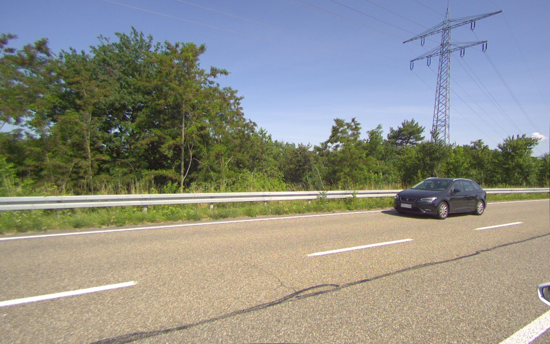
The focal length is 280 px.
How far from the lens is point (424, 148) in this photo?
87.3ft

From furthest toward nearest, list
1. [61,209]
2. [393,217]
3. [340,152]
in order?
[340,152], [393,217], [61,209]

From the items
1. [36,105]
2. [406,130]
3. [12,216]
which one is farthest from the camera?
[406,130]

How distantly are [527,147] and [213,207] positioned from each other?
1580 inches

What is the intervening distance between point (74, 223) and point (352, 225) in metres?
7.20

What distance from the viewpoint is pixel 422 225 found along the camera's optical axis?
320 inches

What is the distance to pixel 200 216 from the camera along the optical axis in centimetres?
869

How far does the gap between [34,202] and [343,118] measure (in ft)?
63.8

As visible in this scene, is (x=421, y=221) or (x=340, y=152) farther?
(x=340, y=152)

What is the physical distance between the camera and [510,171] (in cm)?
3273

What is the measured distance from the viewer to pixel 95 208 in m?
7.60

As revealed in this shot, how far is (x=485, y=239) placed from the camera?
654 cm

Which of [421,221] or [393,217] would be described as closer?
[421,221]

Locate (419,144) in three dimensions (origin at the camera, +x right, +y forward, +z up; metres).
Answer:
(13.88, 27.40, 2.75)

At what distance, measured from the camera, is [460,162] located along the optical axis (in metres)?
32.4

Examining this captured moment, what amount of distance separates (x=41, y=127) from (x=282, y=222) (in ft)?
42.6

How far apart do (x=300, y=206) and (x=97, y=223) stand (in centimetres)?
644

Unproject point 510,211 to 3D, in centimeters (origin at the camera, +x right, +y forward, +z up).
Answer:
(986, 1189, -150)

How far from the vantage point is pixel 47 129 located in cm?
1359

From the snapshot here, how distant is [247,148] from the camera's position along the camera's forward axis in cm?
2529

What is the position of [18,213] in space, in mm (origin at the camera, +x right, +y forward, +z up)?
(-6194, 6753, -901)

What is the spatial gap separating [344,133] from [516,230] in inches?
612
